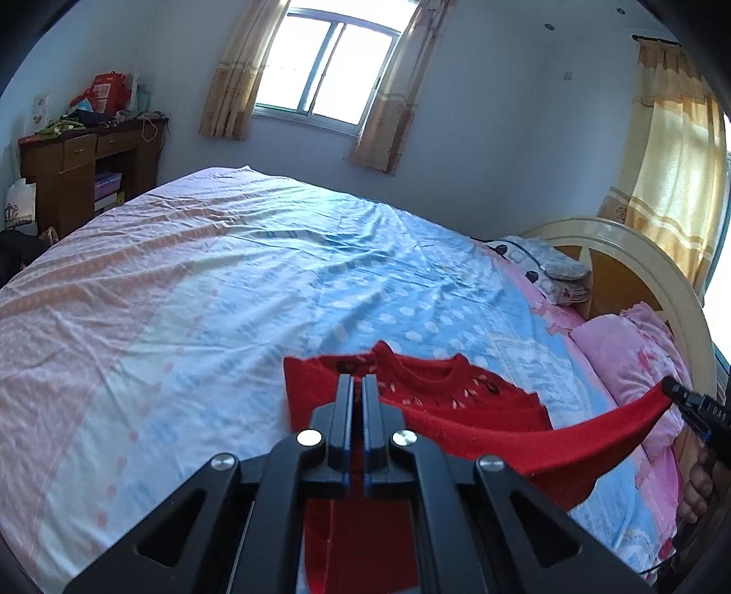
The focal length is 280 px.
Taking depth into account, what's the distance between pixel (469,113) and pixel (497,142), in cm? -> about 33.4cm
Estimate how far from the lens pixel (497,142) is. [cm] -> about 175.2cm
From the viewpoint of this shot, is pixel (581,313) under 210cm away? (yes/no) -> yes
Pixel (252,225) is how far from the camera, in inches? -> about 24.6in
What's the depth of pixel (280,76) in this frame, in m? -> about 1.483m
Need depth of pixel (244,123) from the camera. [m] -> about 1.556m
